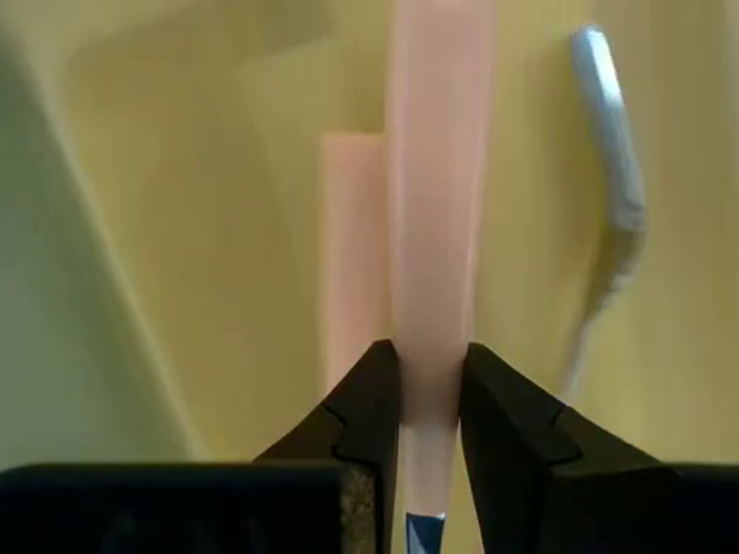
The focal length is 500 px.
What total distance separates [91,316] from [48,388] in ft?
0.10

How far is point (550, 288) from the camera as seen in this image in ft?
0.44

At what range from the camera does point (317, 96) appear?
0.407ft

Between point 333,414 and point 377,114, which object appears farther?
point 377,114

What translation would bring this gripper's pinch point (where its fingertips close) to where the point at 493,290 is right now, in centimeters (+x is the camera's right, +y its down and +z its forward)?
(2.2, -1.5, 2.6)

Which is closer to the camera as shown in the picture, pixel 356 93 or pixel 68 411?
pixel 356 93

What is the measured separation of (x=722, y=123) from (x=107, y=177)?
158mm

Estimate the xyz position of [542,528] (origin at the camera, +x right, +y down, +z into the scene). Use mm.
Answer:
(21, 30, 59)

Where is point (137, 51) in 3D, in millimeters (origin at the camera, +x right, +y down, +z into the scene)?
(-58, -56, 123)

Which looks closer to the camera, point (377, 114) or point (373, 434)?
point (373, 434)

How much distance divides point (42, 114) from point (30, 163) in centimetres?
1.4

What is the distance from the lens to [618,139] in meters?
0.12

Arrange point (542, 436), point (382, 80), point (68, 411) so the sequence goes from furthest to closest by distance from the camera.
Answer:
point (68, 411), point (382, 80), point (542, 436)

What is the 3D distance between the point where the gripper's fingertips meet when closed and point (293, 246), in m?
0.05

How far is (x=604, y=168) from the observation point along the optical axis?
0.12m

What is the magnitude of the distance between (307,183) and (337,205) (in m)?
0.01

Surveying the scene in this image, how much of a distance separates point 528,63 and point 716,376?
10.2 centimetres

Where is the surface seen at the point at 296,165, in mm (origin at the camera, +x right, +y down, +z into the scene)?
(-19, -29, 129)

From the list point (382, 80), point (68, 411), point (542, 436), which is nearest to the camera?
point (542, 436)

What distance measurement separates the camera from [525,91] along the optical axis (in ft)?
0.40

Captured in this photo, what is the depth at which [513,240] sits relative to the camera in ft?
0.43

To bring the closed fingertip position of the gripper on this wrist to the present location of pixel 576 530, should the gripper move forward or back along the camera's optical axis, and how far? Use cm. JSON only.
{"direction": "back", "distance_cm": 5.8}

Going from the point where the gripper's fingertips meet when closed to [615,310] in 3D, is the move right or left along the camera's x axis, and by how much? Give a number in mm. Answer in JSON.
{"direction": "right", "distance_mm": 56}

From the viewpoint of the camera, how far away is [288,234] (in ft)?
0.44

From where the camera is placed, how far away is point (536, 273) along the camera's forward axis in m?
0.13

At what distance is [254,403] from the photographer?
14.9 cm

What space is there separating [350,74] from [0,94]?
0.09m
